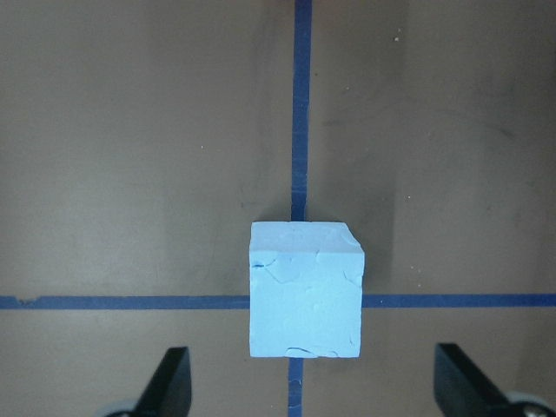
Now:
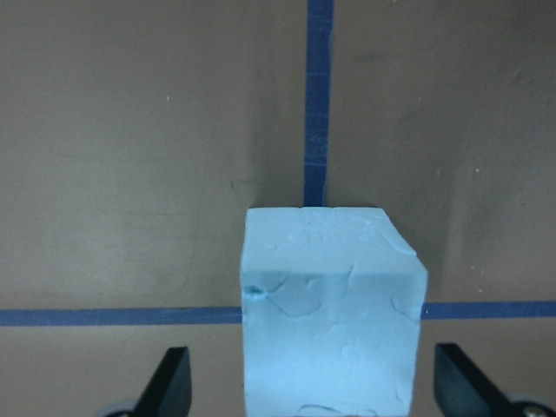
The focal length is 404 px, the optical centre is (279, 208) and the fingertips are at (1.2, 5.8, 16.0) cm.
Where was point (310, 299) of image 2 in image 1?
[293, 270]
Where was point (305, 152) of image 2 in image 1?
[292, 183]
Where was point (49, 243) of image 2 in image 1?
[111, 245]
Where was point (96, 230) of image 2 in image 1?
[145, 236]
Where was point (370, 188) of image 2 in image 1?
[336, 209]
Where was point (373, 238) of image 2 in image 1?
[335, 237]
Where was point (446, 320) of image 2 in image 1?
[396, 308]
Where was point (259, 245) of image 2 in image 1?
[260, 240]
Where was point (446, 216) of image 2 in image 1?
[390, 229]
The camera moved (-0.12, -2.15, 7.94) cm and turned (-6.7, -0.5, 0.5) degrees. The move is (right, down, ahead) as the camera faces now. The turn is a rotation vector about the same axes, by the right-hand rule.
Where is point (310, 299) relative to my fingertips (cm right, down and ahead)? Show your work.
In image 1: (293, 270)
Lens distortion: small
Corrected for the turn = (293, 270) rotated by (6.7, 0.5, -0.5) degrees = (297, 222)
Shift in y = 222 - 299 = -77 px
Pixels from centre = 222 - 208 = 14 px
Depth = (focal length * move down - pixels from centre * move ahead) / shift = (404 * (-2.15) - 14 * 7.94) / (-77) = (-868.6 - 111.16) / (-77) = -979.76 / (-77) = 12.7 cm
Right of the camera = (x - centre x) * depth / focal length = (310 - 279) * 12.7 / 404 = 1.0 cm
Down from the camera = (y - centre y) * depth / focal length = (299 - 208) * 12.7 / 404 = 2.9 cm
From the fingertips = (right, down, depth) - fingertips = (1.0, 2.9, 12.7) - (1.2, 5.8, 16.0) = (-0.2, -2.9, -3.3) cm
Between the fingers? no
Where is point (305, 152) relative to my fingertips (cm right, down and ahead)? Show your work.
In image 1: (292, 183)
Lens distortion: small
Corrected for the turn = (292, 183) rotated by (6.7, 0.5, -0.5) degrees = (295, 135)
Shift in y = 135 - 152 = -17 px
Pixels from centre = 135 - 208 = -73 px
Depth = (focal length * move down - pixels from centre * move ahead) / shift = (404 * (-2.15) - (-73) * 7.94) / (-17) = (-868.6 - (-579.62)) / (-17) = -288.98 / (-17) = 17.0 cm
Right of the camera = (x - centre x) * depth / focal length = (305 - 279) * 17.0 / 404 = 1.1 cm
Down from the camera = (y - centre y) * depth / focal length = (152 - 208) * 17.0 / 404 = -2.4 cm
From the fingertips = (right, down, depth) - fingertips = (1.1, -2.4, 17.0) - (1.2, 5.8, 16.0) = (-0.1, -8.2, 1.0) cm
Between the fingers? no
